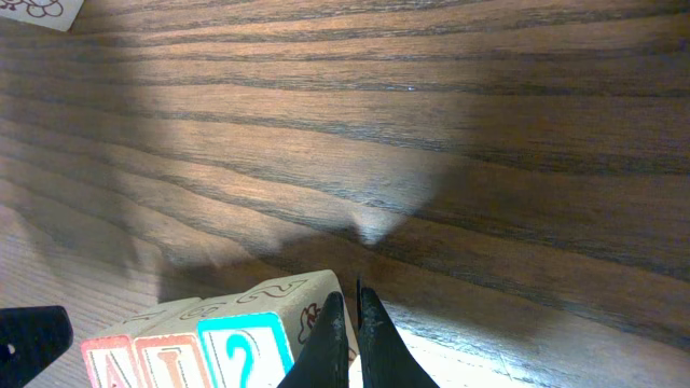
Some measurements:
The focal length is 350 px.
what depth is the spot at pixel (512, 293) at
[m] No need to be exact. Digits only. 0.09
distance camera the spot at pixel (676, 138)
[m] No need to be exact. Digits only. 0.07
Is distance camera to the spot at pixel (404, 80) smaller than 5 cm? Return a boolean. false
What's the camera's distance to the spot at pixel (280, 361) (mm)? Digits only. 82
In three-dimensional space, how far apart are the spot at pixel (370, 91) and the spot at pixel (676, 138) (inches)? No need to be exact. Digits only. 3
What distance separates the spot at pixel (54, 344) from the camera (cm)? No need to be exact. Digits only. 13
